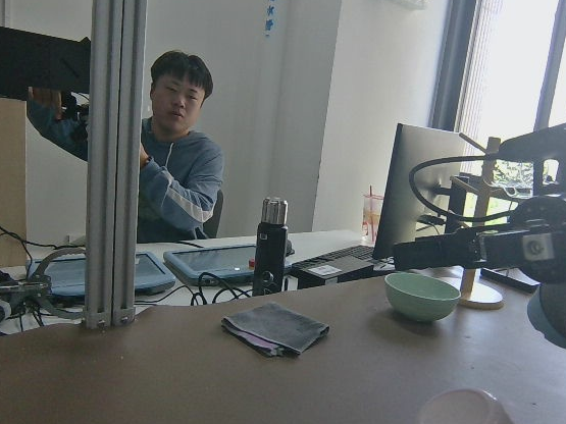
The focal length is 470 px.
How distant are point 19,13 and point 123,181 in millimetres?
2111

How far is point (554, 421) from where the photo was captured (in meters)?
0.57

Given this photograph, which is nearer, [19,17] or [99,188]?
[99,188]

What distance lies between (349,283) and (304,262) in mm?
378

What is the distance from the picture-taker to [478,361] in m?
0.71

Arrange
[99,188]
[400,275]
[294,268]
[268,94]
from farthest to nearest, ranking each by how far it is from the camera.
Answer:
[268,94]
[294,268]
[400,275]
[99,188]

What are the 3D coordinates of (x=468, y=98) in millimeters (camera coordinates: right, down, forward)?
(1299, -796, 3319)

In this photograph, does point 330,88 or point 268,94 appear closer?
point 330,88

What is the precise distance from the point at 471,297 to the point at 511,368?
28.7 centimetres

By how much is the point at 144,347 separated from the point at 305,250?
3.302 feet

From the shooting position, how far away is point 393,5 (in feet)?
9.08

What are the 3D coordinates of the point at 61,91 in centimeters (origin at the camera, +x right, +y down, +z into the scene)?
(-53.4, -29.2, 115.2)

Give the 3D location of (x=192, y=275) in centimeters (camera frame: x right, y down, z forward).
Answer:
(-22.1, 15.5, 115.5)

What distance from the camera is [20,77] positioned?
1084 mm

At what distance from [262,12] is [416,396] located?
2559 millimetres

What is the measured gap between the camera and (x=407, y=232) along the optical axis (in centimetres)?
120.2

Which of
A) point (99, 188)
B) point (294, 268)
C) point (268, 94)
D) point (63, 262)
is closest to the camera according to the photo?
point (99, 188)

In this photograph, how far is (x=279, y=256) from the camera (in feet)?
3.57

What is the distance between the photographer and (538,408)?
59.3 cm

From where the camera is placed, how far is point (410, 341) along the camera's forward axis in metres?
0.74

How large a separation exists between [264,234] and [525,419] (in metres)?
0.65

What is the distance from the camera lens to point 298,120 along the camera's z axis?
2.73m

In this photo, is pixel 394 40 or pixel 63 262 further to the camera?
pixel 394 40
